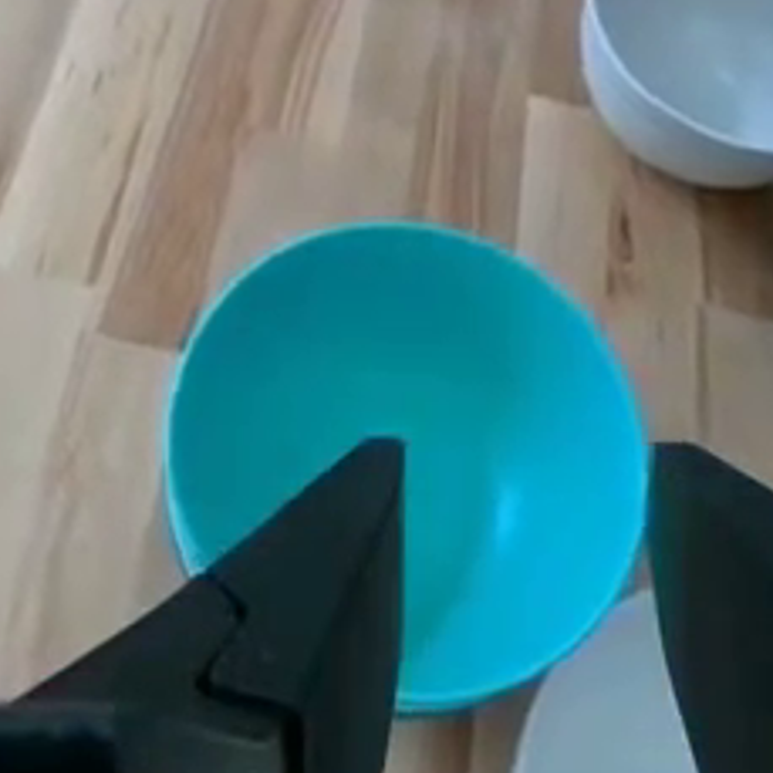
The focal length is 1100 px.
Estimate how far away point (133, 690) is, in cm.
6.0
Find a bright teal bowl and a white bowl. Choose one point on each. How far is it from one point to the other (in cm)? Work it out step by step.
Bright teal bowl: pixel (389, 332), depth ≈ 38.4 cm
White bowl: pixel (734, 32), depth ≈ 55.9 cm
Difference in the image plane ≈ 22.4 cm
Depth difference = 55.9 − 38.4 = 17.5 cm
Total distance = √(difference in the image plane² + depth difference²) = √(22.4² + 17.5²) = 28.4 cm
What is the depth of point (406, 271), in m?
0.373
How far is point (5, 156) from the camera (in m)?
0.474
